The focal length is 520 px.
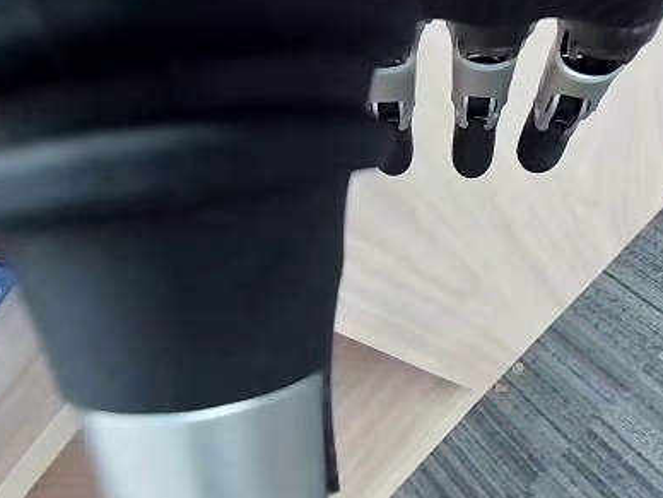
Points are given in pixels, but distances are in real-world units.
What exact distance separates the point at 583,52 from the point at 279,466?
112mm

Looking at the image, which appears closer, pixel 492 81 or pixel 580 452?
pixel 492 81

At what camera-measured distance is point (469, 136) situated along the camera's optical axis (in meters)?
0.17

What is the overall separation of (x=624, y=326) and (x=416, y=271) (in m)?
0.33

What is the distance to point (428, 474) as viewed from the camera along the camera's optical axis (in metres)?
0.61

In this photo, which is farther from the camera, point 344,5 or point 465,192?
point 465,192

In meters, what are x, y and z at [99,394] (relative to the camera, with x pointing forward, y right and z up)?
(0.056, -0.024, -0.015)

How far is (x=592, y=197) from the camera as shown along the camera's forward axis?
454mm

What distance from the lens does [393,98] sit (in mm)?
138

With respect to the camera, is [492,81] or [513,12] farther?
[492,81]

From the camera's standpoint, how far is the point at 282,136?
5.1 centimetres

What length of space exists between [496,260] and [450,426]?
27.6 centimetres

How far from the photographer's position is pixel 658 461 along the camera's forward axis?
1.546ft

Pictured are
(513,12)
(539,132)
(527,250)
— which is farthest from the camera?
(527,250)

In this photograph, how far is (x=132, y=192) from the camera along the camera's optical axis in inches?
1.89

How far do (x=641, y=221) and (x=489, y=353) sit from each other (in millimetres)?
232

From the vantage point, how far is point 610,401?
520mm

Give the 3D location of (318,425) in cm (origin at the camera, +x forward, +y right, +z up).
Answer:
(5.9, -0.1, -2.1)

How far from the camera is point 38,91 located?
0.05 meters

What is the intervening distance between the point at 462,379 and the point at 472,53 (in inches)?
18.50

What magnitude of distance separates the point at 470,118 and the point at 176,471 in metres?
0.14

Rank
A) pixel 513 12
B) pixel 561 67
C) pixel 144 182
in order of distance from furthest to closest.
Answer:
pixel 561 67 → pixel 513 12 → pixel 144 182

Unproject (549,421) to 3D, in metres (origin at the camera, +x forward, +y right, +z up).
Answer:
(0.550, 0.251, -0.199)
